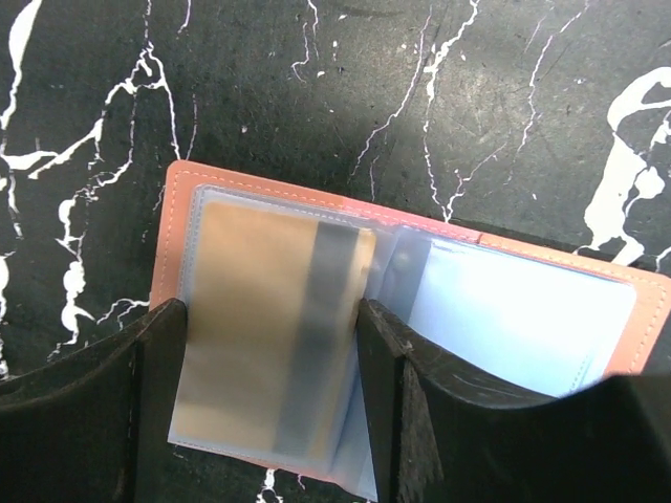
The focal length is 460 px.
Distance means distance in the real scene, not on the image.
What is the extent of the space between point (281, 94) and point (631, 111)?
10.1 cm

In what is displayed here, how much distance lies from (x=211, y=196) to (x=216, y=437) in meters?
0.089

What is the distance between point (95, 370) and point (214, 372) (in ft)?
0.256

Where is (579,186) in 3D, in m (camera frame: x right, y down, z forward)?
(0.072, -0.019, 0.141)

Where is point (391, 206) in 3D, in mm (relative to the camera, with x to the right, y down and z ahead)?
(17, -14, 147)

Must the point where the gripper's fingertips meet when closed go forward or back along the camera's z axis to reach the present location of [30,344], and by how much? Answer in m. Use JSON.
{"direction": "forward", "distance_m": 0.024}

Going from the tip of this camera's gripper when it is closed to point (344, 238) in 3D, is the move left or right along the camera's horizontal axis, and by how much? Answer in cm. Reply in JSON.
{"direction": "right", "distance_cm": 2.4}

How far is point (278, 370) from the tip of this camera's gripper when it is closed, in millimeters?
23

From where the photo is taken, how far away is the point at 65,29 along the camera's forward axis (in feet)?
0.463

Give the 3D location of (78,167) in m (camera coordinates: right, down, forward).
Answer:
(-0.091, -0.030, 0.152)

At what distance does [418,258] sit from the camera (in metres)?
0.141

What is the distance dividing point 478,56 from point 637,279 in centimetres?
8.3

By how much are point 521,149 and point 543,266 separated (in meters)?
0.036

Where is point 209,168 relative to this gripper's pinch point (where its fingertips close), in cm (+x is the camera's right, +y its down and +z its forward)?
(-2.0, -4.7, 0.1)

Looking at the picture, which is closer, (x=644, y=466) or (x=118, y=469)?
(x=644, y=466)

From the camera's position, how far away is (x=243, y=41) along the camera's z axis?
0.138 m

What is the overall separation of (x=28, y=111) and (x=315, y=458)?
0.526 ft

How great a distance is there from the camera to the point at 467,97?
13.8cm

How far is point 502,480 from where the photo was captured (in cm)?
5.5

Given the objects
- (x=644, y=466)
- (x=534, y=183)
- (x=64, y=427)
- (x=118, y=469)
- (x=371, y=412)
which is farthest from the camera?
(x=534, y=183)

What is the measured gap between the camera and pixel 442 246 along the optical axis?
0.461 feet

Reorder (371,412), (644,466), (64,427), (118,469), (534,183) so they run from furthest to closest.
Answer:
(534,183)
(371,412)
(118,469)
(64,427)
(644,466)

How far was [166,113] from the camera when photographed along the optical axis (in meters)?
0.145

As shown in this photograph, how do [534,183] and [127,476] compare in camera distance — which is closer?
[127,476]

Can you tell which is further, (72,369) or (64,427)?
(72,369)

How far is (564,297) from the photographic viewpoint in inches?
5.66

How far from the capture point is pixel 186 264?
154 mm
